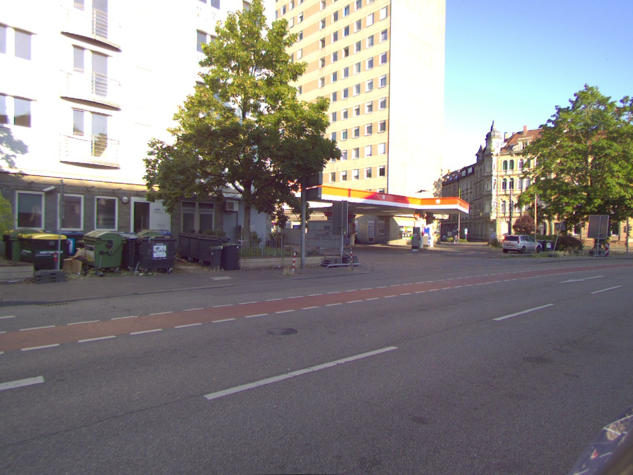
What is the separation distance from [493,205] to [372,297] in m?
76.9

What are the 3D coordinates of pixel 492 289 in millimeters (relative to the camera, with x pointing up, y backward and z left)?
(-1451, -11690, -5121)

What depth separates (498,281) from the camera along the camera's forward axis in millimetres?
13647

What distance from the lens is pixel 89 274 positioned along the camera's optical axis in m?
13.0

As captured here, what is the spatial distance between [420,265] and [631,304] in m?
11.3

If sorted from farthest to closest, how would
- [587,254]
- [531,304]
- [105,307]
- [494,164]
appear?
[494,164]
[587,254]
[531,304]
[105,307]

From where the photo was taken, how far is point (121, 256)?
1394 centimetres

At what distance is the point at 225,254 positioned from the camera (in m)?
15.9

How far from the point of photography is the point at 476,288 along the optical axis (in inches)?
462

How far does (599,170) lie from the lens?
127 feet

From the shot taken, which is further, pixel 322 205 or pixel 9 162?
pixel 322 205

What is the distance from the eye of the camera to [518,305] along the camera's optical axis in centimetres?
886

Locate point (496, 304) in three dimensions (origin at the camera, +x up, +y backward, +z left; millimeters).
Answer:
(-1453, -8963, -4003)

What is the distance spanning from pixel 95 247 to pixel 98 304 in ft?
17.3

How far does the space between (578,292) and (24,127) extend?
2107 cm

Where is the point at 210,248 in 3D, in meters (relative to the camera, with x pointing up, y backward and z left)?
(-0.45, -16.16, 4.42)

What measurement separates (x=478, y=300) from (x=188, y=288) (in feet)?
26.3

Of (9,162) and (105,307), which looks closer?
(105,307)

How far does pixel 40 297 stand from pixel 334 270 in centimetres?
1057

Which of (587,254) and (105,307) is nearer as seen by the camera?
(105,307)

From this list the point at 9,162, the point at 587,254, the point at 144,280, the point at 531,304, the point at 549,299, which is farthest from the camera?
the point at 587,254

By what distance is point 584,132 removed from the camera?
133ft

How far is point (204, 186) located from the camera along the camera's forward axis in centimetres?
2006
